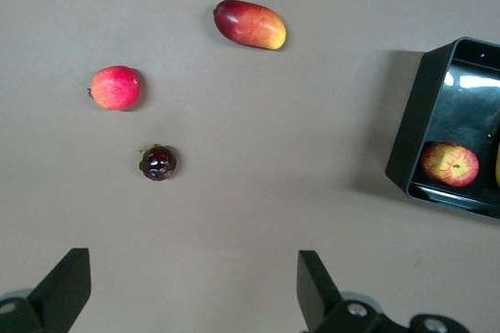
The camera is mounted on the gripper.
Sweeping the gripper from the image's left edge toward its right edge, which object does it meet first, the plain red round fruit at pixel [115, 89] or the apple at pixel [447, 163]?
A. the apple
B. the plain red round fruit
B

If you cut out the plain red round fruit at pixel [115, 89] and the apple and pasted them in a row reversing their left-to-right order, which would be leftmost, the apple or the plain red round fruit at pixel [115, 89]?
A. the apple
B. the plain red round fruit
A

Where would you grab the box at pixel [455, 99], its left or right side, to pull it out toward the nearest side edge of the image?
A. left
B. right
B

